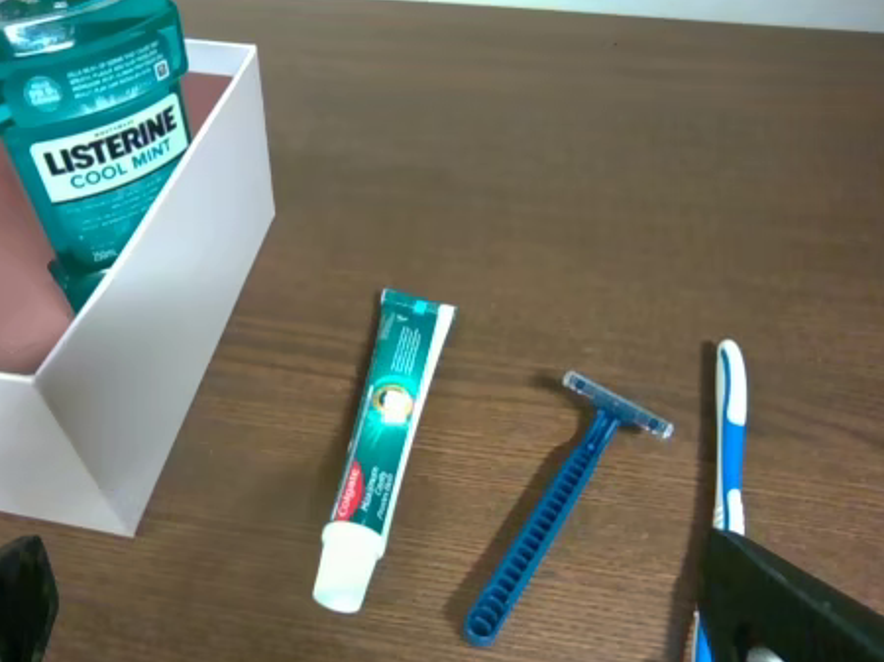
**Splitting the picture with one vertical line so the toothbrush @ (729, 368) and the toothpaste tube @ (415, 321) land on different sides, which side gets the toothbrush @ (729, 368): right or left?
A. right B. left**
A. right

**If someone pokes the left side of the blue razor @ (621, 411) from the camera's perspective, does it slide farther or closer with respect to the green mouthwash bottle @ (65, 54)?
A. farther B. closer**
A. farther

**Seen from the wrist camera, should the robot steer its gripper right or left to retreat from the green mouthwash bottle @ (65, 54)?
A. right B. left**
A. right

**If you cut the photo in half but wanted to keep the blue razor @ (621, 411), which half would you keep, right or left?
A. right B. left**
A. right

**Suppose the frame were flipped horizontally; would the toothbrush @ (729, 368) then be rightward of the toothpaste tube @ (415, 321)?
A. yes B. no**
B. no

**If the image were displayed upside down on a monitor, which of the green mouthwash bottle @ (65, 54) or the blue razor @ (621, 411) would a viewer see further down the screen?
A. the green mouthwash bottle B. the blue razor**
A. the green mouthwash bottle

